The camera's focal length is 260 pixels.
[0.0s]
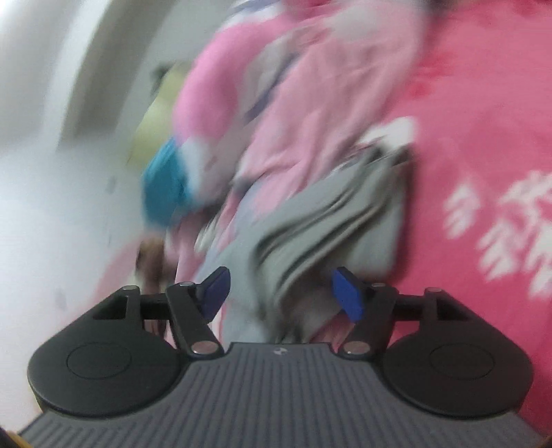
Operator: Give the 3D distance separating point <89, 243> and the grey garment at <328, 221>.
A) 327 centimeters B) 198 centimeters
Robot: B) 198 centimeters
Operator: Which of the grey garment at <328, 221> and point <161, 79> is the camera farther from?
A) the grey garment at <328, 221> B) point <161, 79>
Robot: B) point <161, 79>
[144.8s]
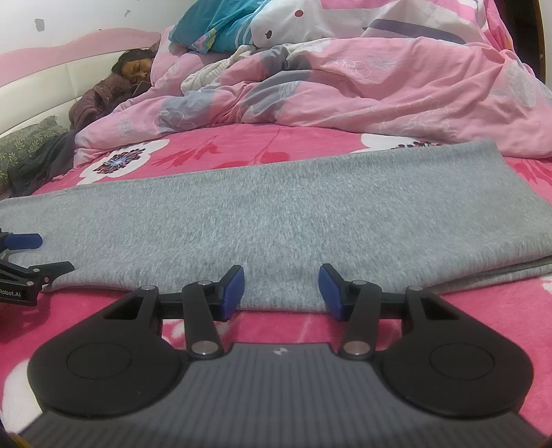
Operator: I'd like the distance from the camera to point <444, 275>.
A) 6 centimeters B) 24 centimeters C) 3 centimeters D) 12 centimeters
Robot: D) 12 centimeters
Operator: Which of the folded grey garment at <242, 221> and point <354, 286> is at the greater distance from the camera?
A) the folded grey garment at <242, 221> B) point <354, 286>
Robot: A) the folded grey garment at <242, 221>
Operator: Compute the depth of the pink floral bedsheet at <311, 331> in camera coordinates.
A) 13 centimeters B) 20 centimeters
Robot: A) 13 centimeters
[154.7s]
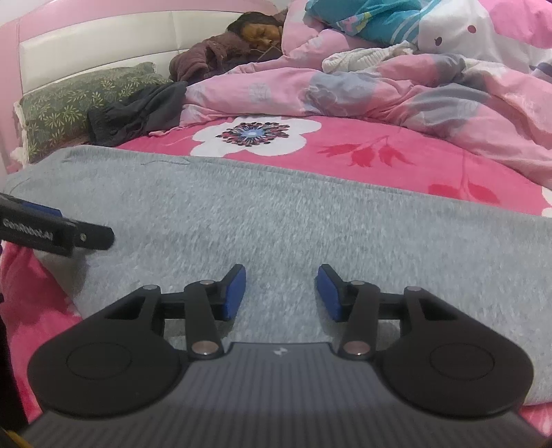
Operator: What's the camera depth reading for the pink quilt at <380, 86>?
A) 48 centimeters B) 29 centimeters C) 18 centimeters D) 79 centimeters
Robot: A) 48 centimeters
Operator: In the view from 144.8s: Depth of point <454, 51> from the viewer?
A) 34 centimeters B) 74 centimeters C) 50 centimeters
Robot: A) 34 centimeters
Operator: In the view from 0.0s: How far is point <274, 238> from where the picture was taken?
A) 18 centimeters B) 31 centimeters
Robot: A) 18 centimeters
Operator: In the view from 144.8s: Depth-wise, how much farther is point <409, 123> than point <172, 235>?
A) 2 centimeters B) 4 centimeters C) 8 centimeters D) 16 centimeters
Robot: D) 16 centimeters
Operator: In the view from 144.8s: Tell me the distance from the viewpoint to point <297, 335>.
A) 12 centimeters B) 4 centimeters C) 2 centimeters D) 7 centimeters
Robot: A) 12 centimeters
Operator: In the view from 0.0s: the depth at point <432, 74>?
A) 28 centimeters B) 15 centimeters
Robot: A) 28 centimeters
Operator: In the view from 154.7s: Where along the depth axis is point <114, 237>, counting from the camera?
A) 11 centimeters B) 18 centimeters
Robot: B) 18 centimeters
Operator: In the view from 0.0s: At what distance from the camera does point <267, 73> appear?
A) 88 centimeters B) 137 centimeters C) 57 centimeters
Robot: C) 57 centimeters
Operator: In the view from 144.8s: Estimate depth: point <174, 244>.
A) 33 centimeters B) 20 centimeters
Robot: B) 20 centimeters
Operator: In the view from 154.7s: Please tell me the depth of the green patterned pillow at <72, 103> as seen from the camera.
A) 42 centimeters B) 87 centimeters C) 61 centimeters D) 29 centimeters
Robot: A) 42 centimeters
